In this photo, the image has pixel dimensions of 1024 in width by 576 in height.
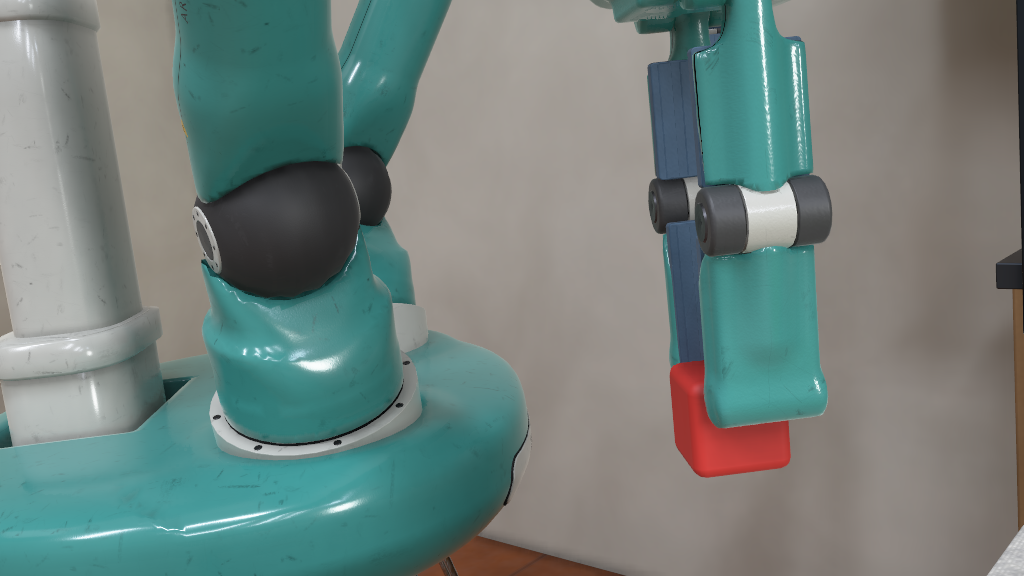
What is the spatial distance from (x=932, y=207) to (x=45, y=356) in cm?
144.2

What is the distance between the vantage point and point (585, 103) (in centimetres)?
211.7

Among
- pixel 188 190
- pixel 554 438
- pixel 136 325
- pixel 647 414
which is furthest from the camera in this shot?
pixel 188 190

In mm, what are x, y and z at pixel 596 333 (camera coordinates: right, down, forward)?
(195, 105, 2218)

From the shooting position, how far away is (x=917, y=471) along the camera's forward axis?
5.845 feet

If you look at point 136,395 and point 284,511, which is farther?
point 136,395

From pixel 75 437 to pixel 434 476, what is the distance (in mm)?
325

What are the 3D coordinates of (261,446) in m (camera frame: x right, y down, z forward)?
(-0.174, 0.110, 0.670)

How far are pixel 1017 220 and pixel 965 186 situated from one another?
0.099 m

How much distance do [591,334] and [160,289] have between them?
1572mm

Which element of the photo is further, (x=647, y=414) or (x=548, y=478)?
(x=548, y=478)

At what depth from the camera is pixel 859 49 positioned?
1.707 metres

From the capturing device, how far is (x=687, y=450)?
0.772ft

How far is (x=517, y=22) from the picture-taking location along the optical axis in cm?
219.9

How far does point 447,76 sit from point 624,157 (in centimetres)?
55.4

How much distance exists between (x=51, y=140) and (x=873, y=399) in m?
1.513

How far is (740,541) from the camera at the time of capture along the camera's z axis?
206.6cm

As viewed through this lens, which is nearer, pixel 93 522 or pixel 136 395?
pixel 93 522

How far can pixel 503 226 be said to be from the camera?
234.5 cm

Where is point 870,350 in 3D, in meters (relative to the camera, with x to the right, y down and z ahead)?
(0.669, 0.117, 1.797)

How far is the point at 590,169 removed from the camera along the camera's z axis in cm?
214.2

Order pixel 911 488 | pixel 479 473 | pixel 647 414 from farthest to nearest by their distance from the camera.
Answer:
pixel 647 414 > pixel 911 488 > pixel 479 473

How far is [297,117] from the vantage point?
575 mm
